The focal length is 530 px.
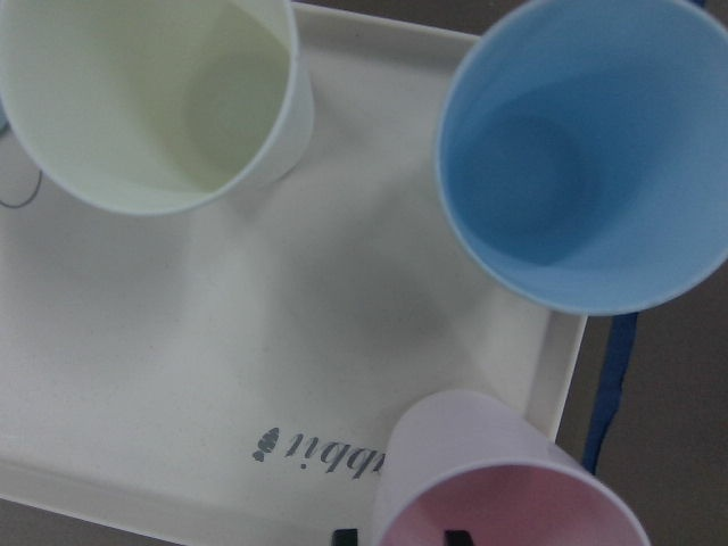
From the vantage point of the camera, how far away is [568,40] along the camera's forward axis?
0.138 metres

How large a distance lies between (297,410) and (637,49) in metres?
0.174

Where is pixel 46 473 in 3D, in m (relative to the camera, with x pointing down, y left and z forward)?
(0.087, 0.140, 0.232)

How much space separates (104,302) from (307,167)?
0.103 meters

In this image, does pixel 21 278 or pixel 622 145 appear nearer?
pixel 622 145

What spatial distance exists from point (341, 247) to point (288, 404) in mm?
70

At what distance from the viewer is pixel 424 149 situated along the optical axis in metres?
0.204

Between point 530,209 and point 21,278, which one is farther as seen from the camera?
point 21,278

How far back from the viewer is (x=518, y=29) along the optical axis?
0.415 feet

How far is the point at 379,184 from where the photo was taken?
0.681 ft

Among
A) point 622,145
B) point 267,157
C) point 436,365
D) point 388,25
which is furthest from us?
point 436,365

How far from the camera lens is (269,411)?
0.223 meters

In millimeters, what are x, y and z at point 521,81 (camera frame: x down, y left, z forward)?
(-62, -50, 168)

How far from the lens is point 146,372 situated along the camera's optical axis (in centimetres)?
22.4

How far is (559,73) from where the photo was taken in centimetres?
15.9

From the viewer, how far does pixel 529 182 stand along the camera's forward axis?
0.199m

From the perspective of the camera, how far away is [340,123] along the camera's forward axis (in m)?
0.206

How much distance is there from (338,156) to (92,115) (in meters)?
0.087

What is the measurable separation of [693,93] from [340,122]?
118 millimetres

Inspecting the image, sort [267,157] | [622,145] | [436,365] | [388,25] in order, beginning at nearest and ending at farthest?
[267,157] < [622,145] < [388,25] < [436,365]

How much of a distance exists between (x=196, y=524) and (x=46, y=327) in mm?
106

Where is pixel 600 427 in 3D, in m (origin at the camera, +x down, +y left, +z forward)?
(0.062, -0.096, 0.216)
